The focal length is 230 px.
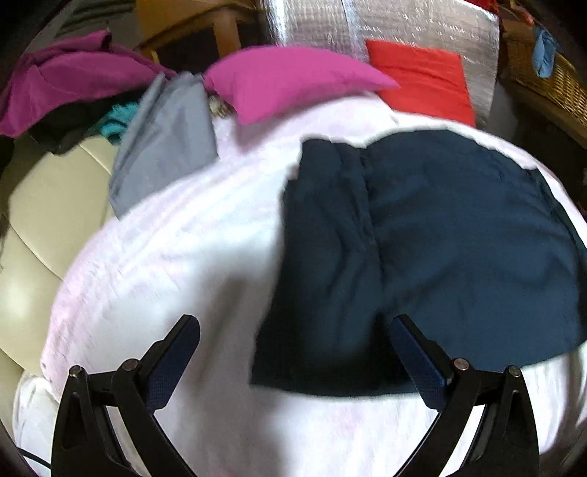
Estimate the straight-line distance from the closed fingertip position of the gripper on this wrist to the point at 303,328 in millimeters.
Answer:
18

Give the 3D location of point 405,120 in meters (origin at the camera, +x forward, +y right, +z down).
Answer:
(0.470, 0.300, -0.344)

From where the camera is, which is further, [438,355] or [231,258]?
[231,258]

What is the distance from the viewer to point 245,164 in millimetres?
365

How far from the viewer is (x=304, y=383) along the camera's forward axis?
122mm

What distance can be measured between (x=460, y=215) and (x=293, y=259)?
147mm

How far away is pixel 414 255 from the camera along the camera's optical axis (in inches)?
5.68

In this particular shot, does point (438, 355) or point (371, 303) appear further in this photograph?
point (371, 303)

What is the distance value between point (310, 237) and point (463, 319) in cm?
12.8

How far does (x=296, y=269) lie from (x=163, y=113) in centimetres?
53.4

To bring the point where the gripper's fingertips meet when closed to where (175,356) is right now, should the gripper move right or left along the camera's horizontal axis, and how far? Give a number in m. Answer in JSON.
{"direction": "left", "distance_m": 0.050}

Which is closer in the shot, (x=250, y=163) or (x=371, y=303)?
(x=371, y=303)

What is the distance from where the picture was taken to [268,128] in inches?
17.93

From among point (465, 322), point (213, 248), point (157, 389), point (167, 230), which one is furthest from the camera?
point (167, 230)

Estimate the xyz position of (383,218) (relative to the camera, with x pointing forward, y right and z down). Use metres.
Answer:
(0.171, 0.074, -0.026)

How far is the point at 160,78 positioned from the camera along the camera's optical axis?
1.202 ft

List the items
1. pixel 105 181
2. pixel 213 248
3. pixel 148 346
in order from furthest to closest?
1. pixel 105 181
2. pixel 213 248
3. pixel 148 346

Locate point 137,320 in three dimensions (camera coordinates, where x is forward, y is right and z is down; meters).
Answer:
(0.210, -0.184, 0.083)

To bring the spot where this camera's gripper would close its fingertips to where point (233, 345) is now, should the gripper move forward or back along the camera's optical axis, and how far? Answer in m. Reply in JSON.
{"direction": "forward", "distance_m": 0.051}

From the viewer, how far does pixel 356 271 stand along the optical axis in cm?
14.8

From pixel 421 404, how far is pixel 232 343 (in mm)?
169

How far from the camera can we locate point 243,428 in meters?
0.134

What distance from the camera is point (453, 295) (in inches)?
4.76

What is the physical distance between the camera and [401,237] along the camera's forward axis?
155mm

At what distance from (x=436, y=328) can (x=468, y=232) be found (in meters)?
0.084

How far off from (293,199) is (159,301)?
189 mm

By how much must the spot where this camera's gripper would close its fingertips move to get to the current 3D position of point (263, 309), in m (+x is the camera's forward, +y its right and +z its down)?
(0.069, -0.027, 0.019)
